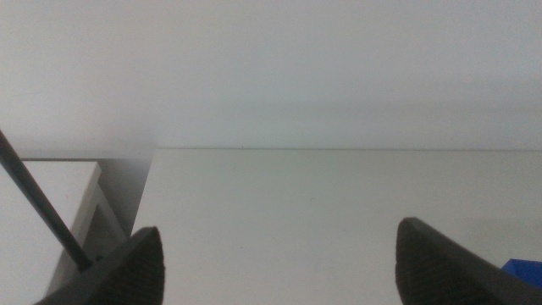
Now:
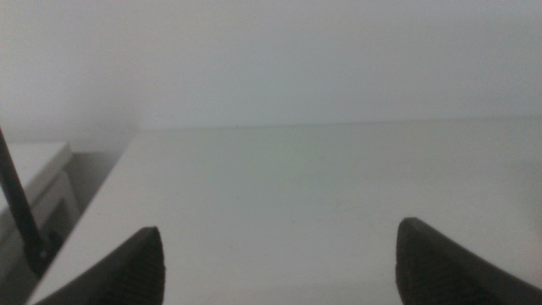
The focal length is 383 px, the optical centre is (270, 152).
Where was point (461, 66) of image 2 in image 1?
[457, 109]
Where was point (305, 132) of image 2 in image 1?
[308, 158]
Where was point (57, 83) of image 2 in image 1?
[84, 114]
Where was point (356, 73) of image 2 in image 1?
[358, 113]
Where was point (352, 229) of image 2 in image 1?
[336, 292]
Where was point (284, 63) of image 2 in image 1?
[292, 104]
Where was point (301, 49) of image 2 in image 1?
[308, 94]
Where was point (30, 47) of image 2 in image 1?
[56, 88]
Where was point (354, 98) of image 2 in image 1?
[355, 130]
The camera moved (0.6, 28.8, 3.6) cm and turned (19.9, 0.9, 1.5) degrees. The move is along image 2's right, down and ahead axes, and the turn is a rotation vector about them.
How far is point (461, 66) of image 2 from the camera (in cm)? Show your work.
In image 1: (457, 109)
Lens distortion: small
Corrected for the turn = (457, 109) rotated by (-19.9, -0.9, -1.5) degrees = (454, 239)
Parallax in y = 239 - 66 = 173 px
Pixels from centre = 239 - 152 = 87 px
Depth = (focal length · move down - pixels from centre · move ahead) / parallax = (383 · 28.8 - 87 · 3.6) / 173 = (11030.4 - 313.2) / 173 = 10717.2 / 173 = 61.9 cm
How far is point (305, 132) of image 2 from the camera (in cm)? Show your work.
In image 1: (308, 158)
Lens distortion: small
Corrected for the turn = (308, 158) rotated by (-19.9, -0.9, -1.5) degrees = (306, 296)
Parallax in y = 296 - 132 = 164 px
Pixels from centre = 296 - 152 = 144 px
Depth = (focal length · move down - pixels from centre · move ahead) / parallax = (383 · 28.8 - 144 · 3.6) / 164 = (11030.4 - 518.4) / 164 = 10512 / 164 = 64.1 cm
